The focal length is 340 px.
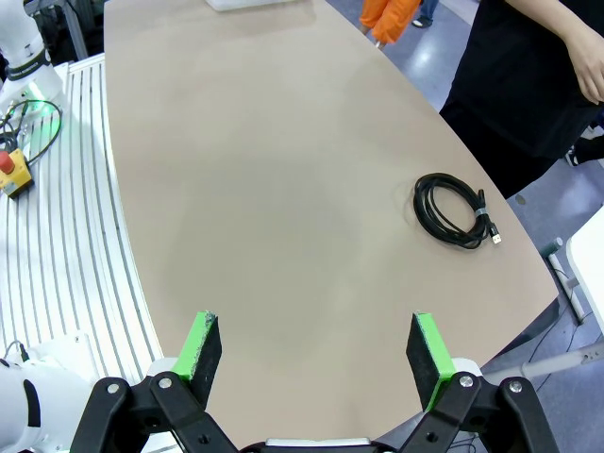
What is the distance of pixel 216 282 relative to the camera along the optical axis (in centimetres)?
41.0

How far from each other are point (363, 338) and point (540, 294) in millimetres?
328

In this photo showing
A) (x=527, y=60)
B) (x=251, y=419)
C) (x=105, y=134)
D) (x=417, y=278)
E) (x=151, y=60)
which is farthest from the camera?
(x=105, y=134)

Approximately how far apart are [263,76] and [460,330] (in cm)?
54.9

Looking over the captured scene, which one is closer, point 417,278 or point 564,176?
point 417,278

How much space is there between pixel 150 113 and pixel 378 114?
1.340 ft

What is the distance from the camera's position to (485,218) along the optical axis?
1.611 ft

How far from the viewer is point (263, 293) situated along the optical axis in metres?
0.412

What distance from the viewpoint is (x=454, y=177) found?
52.7 cm

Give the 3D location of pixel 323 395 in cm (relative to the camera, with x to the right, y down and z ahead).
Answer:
(2.4, 18.8, 36.5)

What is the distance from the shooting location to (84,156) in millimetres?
638

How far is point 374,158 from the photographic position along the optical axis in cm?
53.7

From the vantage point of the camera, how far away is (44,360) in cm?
41.1

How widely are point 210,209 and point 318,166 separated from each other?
175 mm

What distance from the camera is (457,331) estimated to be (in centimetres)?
42.1

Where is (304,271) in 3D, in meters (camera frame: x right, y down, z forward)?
(0.002, 0.047, 0.433)

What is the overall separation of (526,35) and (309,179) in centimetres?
51.1

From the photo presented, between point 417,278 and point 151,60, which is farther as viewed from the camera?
point 151,60

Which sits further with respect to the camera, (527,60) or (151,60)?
(151,60)

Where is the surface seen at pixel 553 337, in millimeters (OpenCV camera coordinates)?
(1310, 539, 1375)

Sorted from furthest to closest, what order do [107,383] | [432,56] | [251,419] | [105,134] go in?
[432,56] > [105,134] > [251,419] > [107,383]

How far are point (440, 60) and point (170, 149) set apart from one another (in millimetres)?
2630

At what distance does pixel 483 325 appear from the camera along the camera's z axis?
16.90 inches
